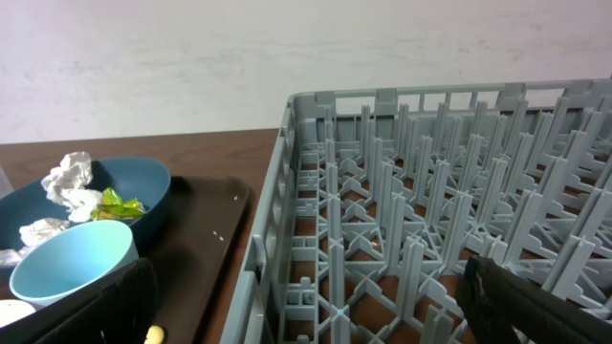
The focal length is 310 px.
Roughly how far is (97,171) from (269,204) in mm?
323

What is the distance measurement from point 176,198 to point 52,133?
41.7cm

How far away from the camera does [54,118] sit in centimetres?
62.2

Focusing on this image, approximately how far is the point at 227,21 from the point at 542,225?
20.95 inches

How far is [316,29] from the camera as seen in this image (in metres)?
0.534

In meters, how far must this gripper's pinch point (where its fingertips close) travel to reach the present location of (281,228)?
0.186

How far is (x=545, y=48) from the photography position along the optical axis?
0.546 m

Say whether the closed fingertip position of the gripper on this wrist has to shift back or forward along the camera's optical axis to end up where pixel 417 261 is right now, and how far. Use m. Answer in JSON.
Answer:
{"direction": "forward", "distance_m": 0.124}

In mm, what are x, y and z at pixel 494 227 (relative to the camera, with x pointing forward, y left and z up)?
(319, -198, -59)

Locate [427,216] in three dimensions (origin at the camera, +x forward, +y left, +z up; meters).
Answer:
(0.330, -0.133, -0.049)

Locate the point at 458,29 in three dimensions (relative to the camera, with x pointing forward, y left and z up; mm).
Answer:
(532, -269, 245)

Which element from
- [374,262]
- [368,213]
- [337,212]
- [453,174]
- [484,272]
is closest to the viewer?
[484,272]

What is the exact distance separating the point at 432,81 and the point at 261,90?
0.320 metres

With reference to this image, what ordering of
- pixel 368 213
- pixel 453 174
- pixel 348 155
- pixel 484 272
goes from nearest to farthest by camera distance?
pixel 484 272
pixel 368 213
pixel 453 174
pixel 348 155

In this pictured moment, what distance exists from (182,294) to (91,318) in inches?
9.89

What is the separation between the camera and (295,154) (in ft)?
1.391

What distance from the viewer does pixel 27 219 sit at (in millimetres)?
375

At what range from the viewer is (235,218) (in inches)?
15.09

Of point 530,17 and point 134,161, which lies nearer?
point 134,161

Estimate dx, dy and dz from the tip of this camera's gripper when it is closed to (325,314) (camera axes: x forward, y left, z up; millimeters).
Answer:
(159, -19, -83)

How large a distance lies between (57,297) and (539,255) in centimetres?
40.3

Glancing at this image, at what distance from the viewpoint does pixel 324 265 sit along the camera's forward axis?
294mm

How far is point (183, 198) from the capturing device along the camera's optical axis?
1.415ft

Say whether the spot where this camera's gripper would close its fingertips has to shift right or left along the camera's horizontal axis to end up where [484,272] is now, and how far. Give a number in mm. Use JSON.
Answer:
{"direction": "right", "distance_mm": 50}

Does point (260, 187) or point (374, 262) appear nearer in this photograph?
point (374, 262)

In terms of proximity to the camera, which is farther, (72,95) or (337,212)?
(72,95)

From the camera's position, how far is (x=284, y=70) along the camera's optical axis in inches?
22.33
